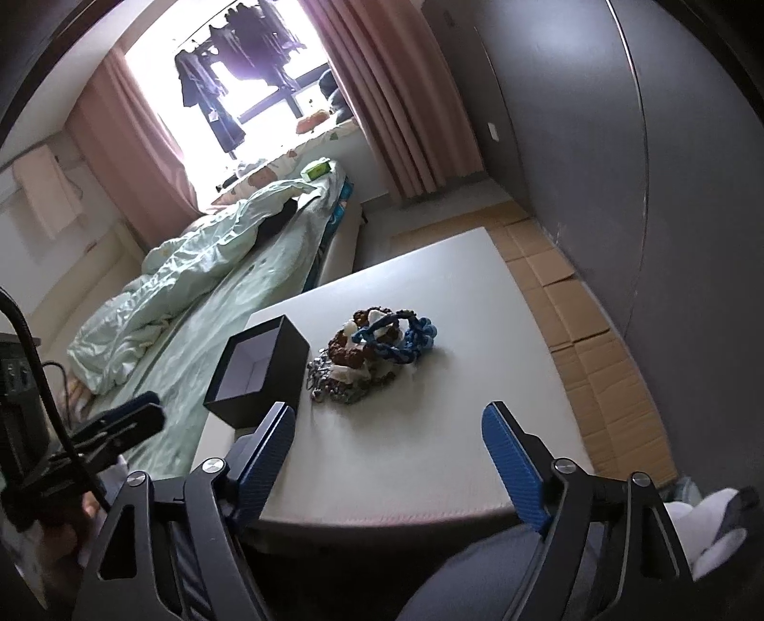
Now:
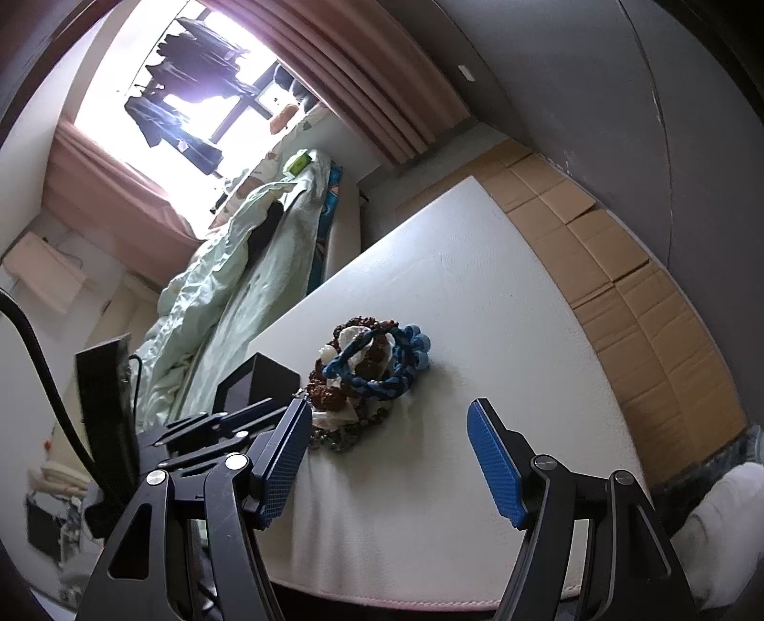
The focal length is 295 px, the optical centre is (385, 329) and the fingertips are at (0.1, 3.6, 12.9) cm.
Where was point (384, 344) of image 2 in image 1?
[399, 328]
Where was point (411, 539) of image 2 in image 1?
[407, 466]
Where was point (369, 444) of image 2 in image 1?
[375, 398]
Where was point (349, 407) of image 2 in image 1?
[364, 368]
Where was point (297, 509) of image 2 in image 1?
[295, 450]
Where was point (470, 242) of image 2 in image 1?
[476, 274]
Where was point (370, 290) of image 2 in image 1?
[387, 291]
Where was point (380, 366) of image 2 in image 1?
[394, 342]
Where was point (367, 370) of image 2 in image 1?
[385, 342]
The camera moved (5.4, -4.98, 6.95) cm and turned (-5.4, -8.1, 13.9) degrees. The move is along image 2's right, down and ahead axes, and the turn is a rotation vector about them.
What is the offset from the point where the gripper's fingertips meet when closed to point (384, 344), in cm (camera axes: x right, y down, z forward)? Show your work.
Same point in image 1: (399, 328)
Lens distortion: small
Corrected for the turn = (399, 328) rotated by (5.4, 8.1, -13.9) degrees = (437, 292)
Parallax in x = 437 − 384 = 53 px
Pixels from centre = 437 − 385 = 52 px
Depth = (focal length × move right − pixels from centre × move ahead) ÷ parallax = (295 × 5.4 − 52 × 6.95) ÷ 53 = (1593 − 361.4) ÷ 53 = 1231.6 ÷ 53 = 23.2 cm
Right of the camera = (x − centre x) × depth ÷ focal length = (384 − 385) × 23.2 ÷ 295 = -0.1 cm
Down from the camera = (y − centre y) × depth ÷ focal length = (344 − 329) × 23.2 ÷ 295 = 1.2 cm
From the fingertips = (right, down, depth) − fingertips = (-0.1, 1.2, 23.2) − (0.1, 3.6, 12.9) = (-0.2, -2.4, 10.3) cm
Between the fingers? no
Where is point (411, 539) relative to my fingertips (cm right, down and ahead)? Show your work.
Same point in image 1: (407, 466)
Lens distortion: too large to triangulate
Depth by eye ≈ 14.3 cm
Right of the camera ≈ 1.5 cm
Down from the camera ≈ 12.5 cm
From the fingertips = (right, down, depth) − fingertips = (1.5, 12.5, 14.3) − (0.1, 3.6, 12.9) = (1.4, 8.9, 1.4) cm
Between the fingers? no
